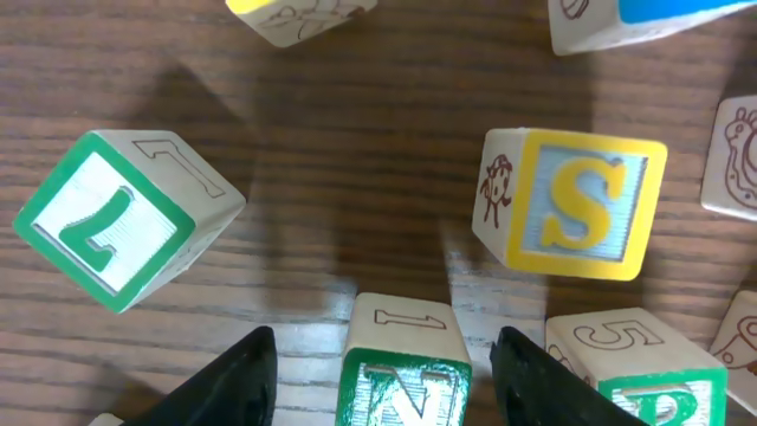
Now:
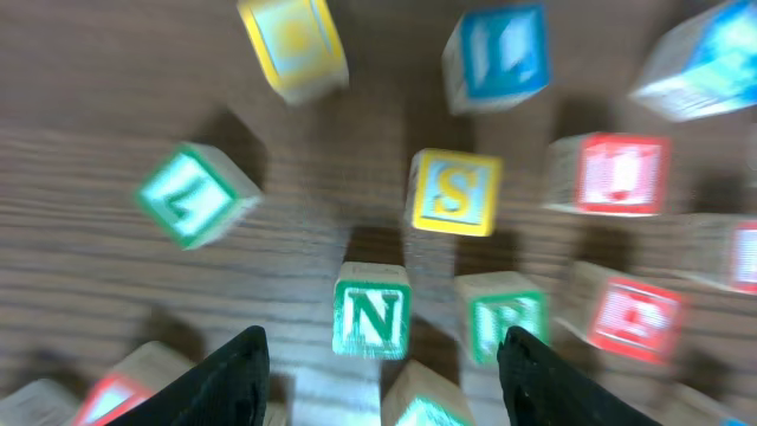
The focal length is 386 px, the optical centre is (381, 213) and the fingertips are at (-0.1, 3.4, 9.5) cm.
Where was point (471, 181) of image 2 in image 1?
[613, 185]
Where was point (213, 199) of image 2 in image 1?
[150, 228]
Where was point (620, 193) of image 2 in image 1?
out of view
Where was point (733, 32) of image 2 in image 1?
out of view
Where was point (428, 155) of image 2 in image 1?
[533, 140]
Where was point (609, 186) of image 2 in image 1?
out of view
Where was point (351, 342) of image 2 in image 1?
out of view
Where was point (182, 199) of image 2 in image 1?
[98, 230]
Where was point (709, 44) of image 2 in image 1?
out of view
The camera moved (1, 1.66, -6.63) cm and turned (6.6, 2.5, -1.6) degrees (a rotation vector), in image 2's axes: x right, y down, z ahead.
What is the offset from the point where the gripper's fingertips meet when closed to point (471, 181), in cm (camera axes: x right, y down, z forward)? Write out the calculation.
In image 1: (613, 185)
Lens distortion: small
Corrected for the turn = (613, 185) rotated by (-6.6, -2.5, 1.6) degrees = (591, 236)
Shift in x = 591 − 471 = 120 px
Pixels from centre = 591 − 381 = 210 px
Depth = (focal length × move right − pixels from centre × move ahead) / shift = (386 × 1 − 210 × (-6.63)) / 120 = (386 − (-1392.3)) / 120 = 1778.3 / 120 = 14.8 cm
Right of the camera = (x − centre x) × depth / focal length = (471 − 381) × 14.8 / 386 = 3.5 cm
Down from the camera = (y − centre y) × depth / focal length = (181 − 213) × 14.8 / 386 = -1.2 cm
Offset = (right, down, depth) − fingertips = (3.5, -1.2, 14.8) − (-0.1, 3.4, 9.5) = (3.6, -4.6, 5.3) cm
Is that point where the fingertips would close? no
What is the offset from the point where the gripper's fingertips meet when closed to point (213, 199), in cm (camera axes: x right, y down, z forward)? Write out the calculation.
In image 1: (150, 228)
Lens distortion: small
Corrected for the turn = (150, 228) rotated by (-6.6, -2.5, 1.6) degrees = (123, 267)
Shift in x = 123 − 213 = -90 px
Pixels from centre = 123 − 381 = -258 px
Depth = (focal length × move right − pixels from centre × move ahead) / shift = (386 × 1 − (-258) × (-6.63)) / (-90) = (386 − 1710.54) / (-90) = -1324.54 / (-90) = 14.7 cm
Right of the camera = (x − centre x) × depth / focal length = (213 − 381) × 14.7 / 386 = -6.4 cm
Down from the camera = (y − centre y) × depth / focal length = (199 − 213) × 14.7 / 386 = -0.5 cm
Offset = (right, down, depth) − fingertips = (-6.4, -0.5, 14.7) − (-0.1, 3.4, 9.5) = (-6.3, -3.9, 5.2) cm
Is that point where the fingertips would close? no
